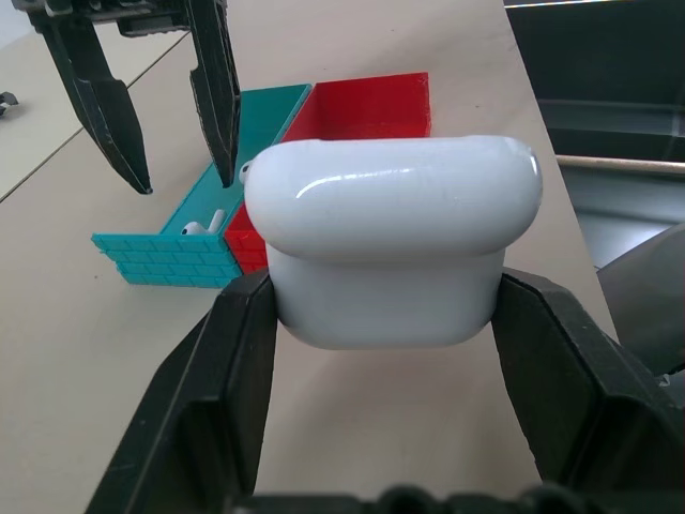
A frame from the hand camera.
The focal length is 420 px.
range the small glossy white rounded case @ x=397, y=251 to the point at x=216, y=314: 0.034 m
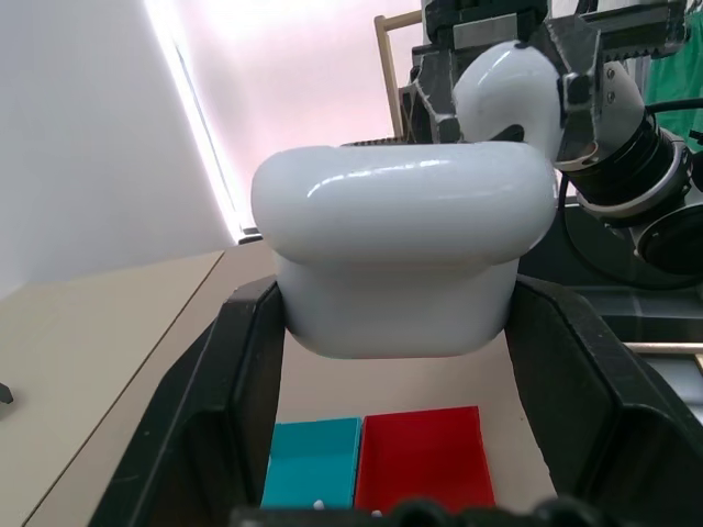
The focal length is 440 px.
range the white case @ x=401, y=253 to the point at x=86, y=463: 0.375 m
